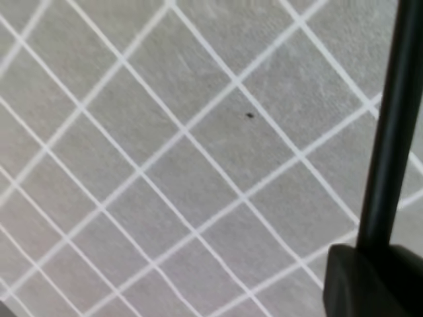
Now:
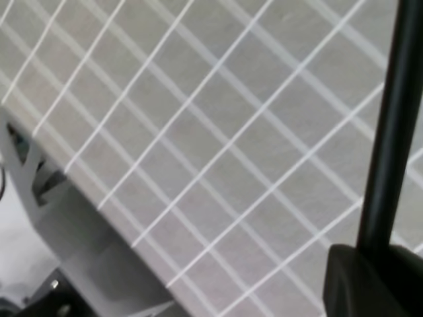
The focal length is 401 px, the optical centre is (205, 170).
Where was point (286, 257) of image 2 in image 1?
[64, 235]
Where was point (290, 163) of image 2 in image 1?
[54, 126]
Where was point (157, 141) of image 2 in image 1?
out of view
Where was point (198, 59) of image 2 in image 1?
out of view
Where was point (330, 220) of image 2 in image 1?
[104, 196]
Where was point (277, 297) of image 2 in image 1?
[61, 277]
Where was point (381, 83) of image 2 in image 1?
[142, 31]
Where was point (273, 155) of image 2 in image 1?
[35, 115]
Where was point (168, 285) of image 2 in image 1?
out of view
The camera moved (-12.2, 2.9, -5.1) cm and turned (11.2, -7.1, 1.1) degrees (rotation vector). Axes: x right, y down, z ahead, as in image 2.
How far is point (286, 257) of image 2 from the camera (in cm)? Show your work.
Same point in image 1: (64, 235)
Lens distortion: small
With the camera's turn undone = (64, 235) rotated by (-11.2, 7.1, -1.1) degrees = (114, 318)
Shift in x = 114 - 286 = -172 px
Pixels from centre = 114 - 205 = -91 px
Depth = (focal length · move right - pixels from centre · move ahead) / shift = (401 · (-12.2) - (-91) · (-5.1)) / (-172) = (-4892.2 - 464.1) / (-172) = -5356.3 / (-172) = 31.1 cm
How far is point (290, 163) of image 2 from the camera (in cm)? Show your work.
Same point in image 1: (54, 126)
Lens distortion: small
With the camera's turn undone = (54, 126) rotated by (-11.2, 7.1, -1.1) degrees = (109, 207)
Shift in x = 109 - 290 = -181 px
Pixels from centre = 109 - 205 = -96 px
Depth = (focal length · move right - pixels from centre · move ahead) / shift = (401 · (-12.2) - (-96) · (-5.1)) / (-181) = (-4892.2 - 489.6) / (-181) = -5381.8 / (-181) = 29.7 cm
